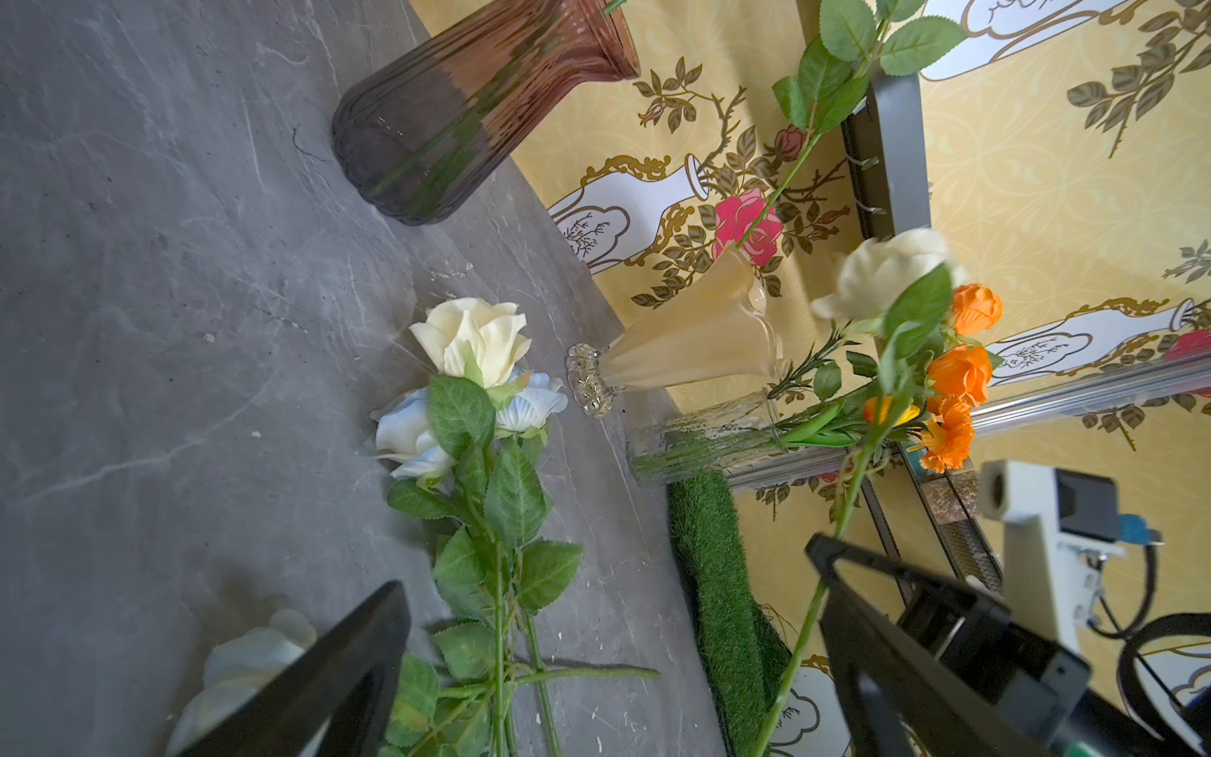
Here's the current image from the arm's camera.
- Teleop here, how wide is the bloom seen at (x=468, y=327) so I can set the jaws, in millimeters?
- 62 millimeters
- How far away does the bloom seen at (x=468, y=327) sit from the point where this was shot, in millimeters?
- 276 millimeters
